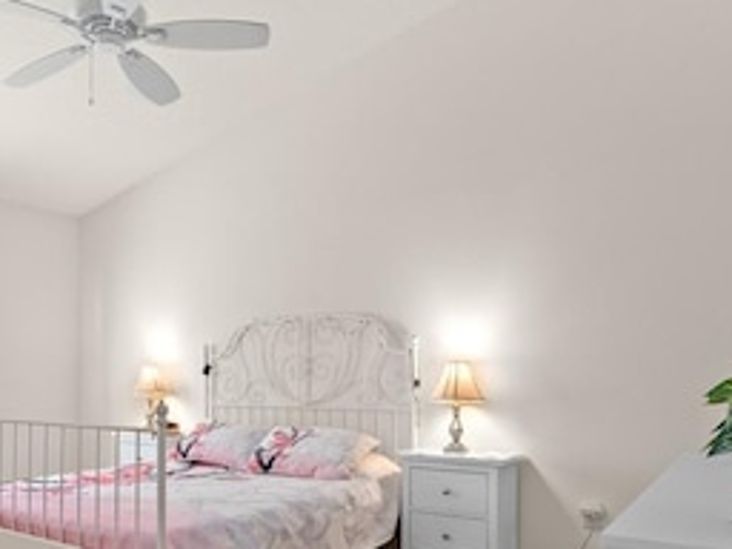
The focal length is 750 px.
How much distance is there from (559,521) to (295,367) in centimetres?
172

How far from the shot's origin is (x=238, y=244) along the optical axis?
16.0 feet

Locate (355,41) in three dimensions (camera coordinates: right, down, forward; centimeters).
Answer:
(-10, -125, 444)

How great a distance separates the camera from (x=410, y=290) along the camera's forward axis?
431cm

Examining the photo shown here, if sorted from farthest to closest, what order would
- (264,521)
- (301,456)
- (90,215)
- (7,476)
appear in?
(90,215)
(7,476)
(301,456)
(264,521)

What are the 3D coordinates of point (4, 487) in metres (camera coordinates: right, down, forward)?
(-1.62, 0.95, 3.08)

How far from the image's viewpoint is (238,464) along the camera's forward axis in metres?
3.94

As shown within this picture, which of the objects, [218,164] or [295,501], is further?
[218,164]

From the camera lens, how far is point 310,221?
4.66 m

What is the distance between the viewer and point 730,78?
3.79 m

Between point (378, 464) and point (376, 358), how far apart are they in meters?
0.66

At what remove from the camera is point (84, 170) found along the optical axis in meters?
4.93

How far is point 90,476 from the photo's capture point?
3.45 metres

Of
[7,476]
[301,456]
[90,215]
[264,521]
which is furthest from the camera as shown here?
[90,215]

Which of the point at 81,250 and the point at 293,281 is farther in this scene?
the point at 81,250

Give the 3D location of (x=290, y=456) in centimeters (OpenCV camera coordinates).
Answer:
(-41, 95, 382)

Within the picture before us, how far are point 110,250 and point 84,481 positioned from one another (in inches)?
99.5

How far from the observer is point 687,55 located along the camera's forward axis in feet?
12.7

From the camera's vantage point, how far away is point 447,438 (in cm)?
410

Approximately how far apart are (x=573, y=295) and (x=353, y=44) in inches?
72.4

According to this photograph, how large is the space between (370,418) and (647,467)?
1.44 metres

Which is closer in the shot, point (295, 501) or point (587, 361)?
point (295, 501)

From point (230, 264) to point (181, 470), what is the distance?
1502mm
